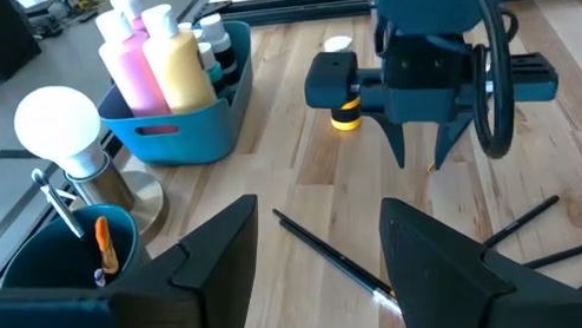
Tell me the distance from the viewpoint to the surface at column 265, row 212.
Close to 36.1 centimeters.

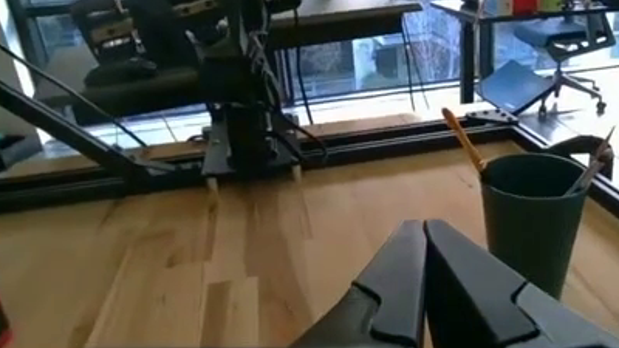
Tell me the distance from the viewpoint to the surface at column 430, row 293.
Close to 8.5 centimeters.

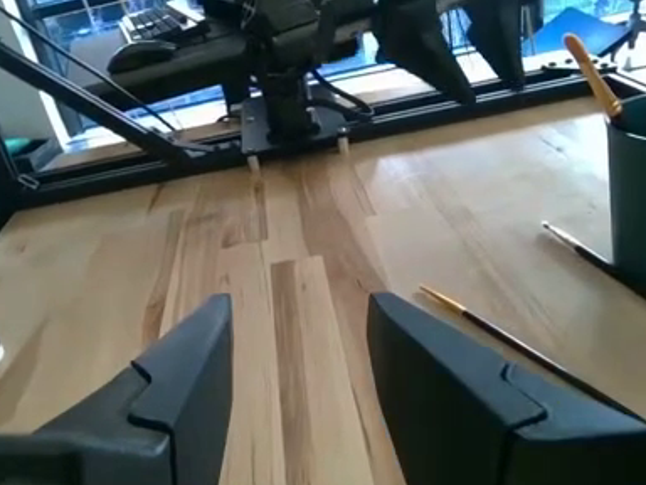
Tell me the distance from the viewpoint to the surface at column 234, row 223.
Close to 53.2 centimeters.

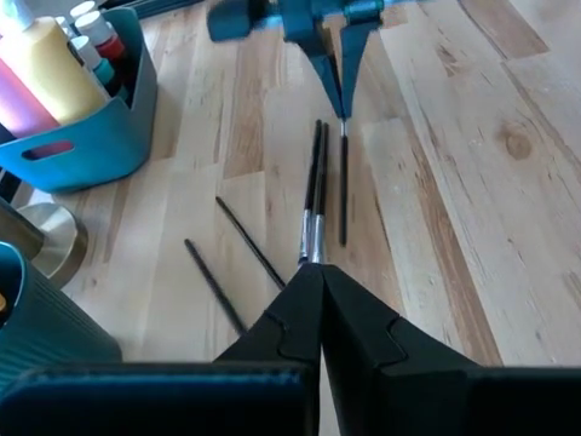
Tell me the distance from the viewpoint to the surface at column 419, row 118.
Close to 33.5 centimeters.

